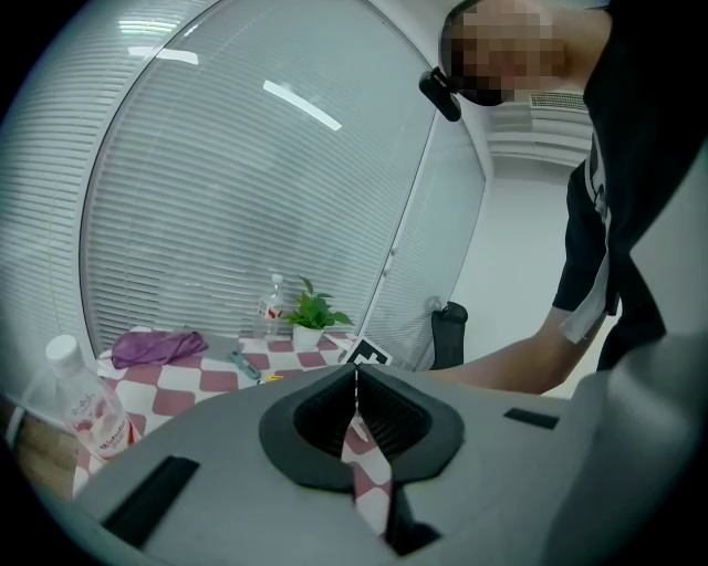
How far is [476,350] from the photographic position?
1.332 metres

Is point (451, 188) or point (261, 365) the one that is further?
point (451, 188)

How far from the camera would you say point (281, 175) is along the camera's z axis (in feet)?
1.406

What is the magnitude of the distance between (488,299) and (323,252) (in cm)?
159.3

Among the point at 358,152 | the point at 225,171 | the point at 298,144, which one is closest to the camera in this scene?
the point at 225,171

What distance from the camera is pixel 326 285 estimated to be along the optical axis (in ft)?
2.147

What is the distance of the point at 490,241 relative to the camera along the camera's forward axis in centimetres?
137.3

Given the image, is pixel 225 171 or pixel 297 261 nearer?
pixel 225 171

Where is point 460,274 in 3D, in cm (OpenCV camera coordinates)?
(107.0, -8.0, 152.4)

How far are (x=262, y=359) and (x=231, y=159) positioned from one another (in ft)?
1.864

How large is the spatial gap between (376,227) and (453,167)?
85.2 cm

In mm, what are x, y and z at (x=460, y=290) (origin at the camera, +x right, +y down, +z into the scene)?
(1059, 76, 1508)

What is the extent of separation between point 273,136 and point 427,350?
2001mm

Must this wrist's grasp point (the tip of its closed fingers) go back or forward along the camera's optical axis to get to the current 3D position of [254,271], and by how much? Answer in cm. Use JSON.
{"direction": "forward", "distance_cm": 36.8}

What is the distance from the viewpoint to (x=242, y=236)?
1.396 ft

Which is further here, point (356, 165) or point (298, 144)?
point (356, 165)

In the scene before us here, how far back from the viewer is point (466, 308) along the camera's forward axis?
4.761 ft

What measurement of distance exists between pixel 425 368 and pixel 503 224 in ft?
5.787

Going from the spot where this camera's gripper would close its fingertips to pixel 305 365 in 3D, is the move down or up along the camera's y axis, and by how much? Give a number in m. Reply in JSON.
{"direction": "down", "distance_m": 0.198}

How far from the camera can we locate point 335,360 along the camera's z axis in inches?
21.05

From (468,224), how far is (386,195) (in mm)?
1145

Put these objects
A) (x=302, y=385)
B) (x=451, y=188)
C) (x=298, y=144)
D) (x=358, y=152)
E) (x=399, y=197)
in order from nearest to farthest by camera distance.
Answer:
1. (x=302, y=385)
2. (x=298, y=144)
3. (x=358, y=152)
4. (x=399, y=197)
5. (x=451, y=188)

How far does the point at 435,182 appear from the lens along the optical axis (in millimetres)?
863

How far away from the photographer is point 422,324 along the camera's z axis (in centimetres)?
133.7

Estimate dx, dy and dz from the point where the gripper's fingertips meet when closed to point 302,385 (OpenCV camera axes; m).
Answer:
(-0.033, -0.004, -0.039)

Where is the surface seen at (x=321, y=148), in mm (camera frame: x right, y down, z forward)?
(-113, -449, 462)

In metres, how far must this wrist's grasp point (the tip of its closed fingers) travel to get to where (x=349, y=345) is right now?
0.584
